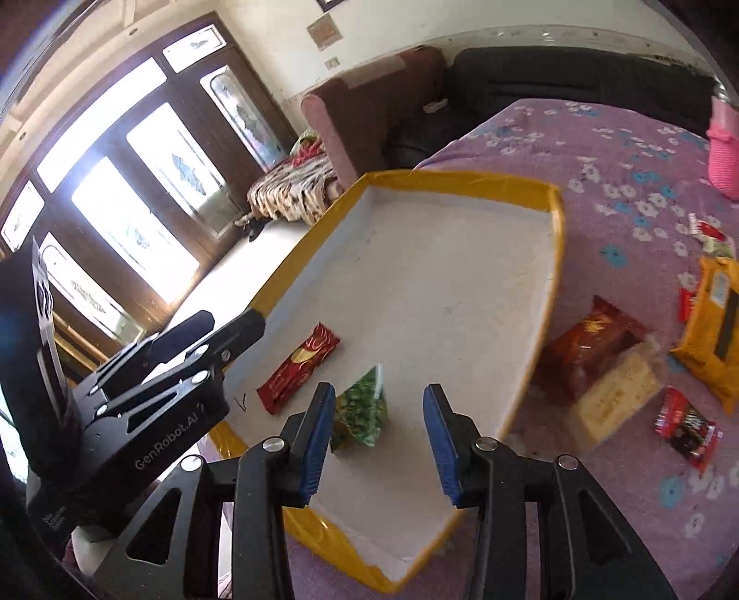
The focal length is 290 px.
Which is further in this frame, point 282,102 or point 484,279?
point 282,102

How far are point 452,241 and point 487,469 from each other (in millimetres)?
221

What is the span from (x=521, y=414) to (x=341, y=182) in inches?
57.18

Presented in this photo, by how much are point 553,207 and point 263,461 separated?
0.816ft

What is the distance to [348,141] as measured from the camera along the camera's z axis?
3.615ft

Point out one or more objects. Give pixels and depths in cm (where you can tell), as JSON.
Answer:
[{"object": "red chocolate bar", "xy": [298, 369], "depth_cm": 22.4}, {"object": "green snack packet", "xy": [362, 411], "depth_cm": 15.1}, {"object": "red-brown packet", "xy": [596, 337], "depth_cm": 12.9}, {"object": "orange packet", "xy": [716, 323]}, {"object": "small red packet", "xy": [683, 427]}]

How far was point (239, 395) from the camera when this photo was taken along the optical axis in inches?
9.35

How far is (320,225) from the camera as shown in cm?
28.7

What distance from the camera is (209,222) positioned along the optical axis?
2480 mm

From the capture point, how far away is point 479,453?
0.237 ft

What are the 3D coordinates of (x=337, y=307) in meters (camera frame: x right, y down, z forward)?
(-0.036, -0.009, 0.257)

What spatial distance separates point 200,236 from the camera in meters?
2.419

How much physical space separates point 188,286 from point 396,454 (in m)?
3.094

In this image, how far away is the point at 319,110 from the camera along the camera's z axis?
3.167 ft

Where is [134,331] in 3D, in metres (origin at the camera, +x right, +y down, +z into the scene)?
(-2.530, 0.146, 2.158)

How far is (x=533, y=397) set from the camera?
155 mm

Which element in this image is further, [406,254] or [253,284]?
[253,284]

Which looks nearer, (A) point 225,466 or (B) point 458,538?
(A) point 225,466
